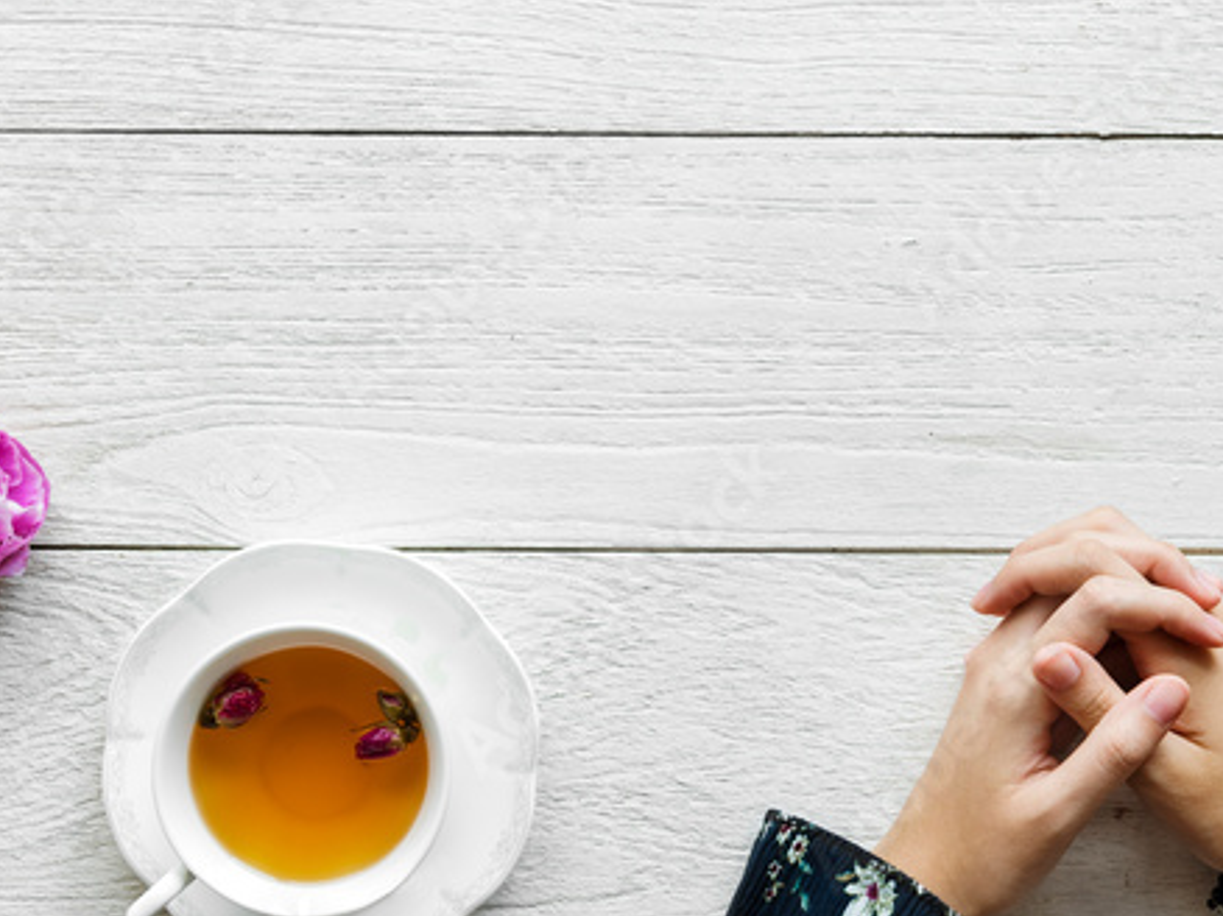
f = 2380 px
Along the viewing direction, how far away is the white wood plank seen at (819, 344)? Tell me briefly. Along the camera's viewing axis, the white wood plank seen at (819, 344) is 836 mm out.
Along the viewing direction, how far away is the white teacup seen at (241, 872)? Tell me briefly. Along the camera's viewing axis, the white teacup seen at (241, 872) is 794 mm out.
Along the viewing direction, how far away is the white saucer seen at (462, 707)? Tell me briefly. Along the camera's viewing axis, the white saucer seen at (462, 707) is 813 mm out.
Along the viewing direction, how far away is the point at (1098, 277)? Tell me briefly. Along the camera's viewing axis, the point at (1098, 277) is 836 mm out.
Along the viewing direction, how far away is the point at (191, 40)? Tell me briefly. Along the camera's viewing axis, the point at (191, 40) is 840 mm out.
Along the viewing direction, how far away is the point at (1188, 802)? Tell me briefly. Along the camera's viewing axis, the point at (1188, 802) is 799 mm out.
